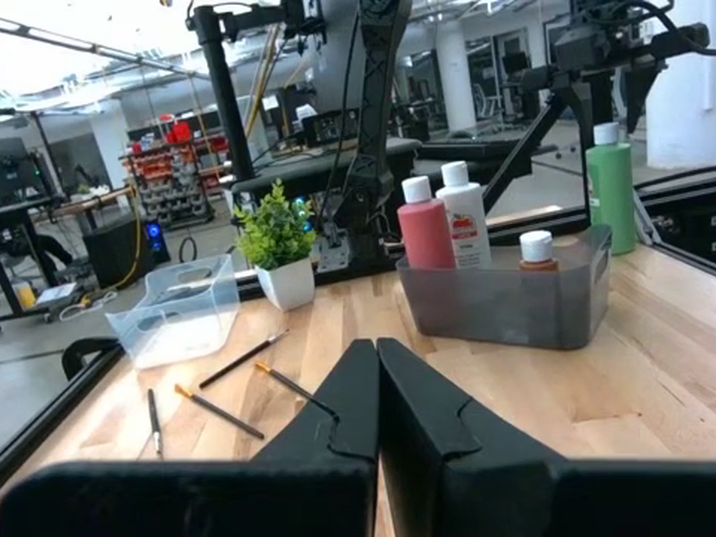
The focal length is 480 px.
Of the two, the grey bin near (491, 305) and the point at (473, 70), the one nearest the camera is the grey bin near (491, 305).
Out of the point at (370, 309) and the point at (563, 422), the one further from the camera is the point at (370, 309).
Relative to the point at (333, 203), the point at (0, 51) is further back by 3.434 m.
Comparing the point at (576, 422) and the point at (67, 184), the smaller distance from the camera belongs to the point at (576, 422).
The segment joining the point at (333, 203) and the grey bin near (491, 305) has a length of 0.342 m.
